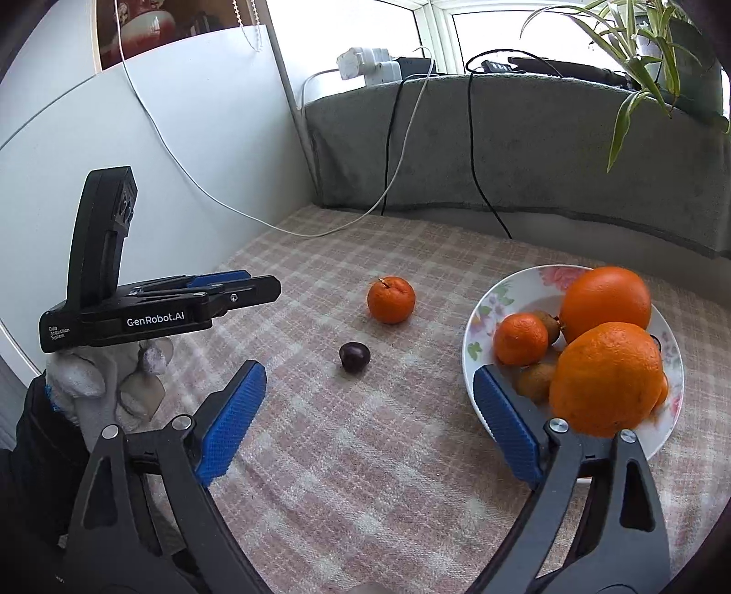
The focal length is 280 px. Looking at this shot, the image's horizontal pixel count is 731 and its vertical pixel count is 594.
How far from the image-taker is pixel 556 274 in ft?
0.66

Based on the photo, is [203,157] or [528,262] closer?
[528,262]

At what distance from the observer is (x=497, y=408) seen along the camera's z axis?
8.4cm

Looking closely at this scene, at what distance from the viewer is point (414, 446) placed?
155 millimetres

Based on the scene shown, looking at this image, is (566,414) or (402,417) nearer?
(566,414)

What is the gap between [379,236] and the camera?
0.37m

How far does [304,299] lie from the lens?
0.991 ft

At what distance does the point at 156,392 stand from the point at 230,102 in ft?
1.41

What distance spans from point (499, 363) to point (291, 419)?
0.15 metres

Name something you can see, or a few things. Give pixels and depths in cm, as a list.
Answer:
- tangerine [392, 300]: 23.1 cm

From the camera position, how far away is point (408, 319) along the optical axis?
24.6cm

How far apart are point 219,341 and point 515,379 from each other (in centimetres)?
28.1

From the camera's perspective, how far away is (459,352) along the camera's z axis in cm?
20.6

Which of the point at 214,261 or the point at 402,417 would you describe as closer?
the point at 402,417

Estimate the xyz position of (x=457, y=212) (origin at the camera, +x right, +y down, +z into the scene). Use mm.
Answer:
(125, -106, 369)

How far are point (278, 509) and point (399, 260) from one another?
270mm

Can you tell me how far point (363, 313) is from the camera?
0.26 meters

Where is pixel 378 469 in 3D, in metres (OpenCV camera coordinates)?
(0.007, 0.111, 0.148)
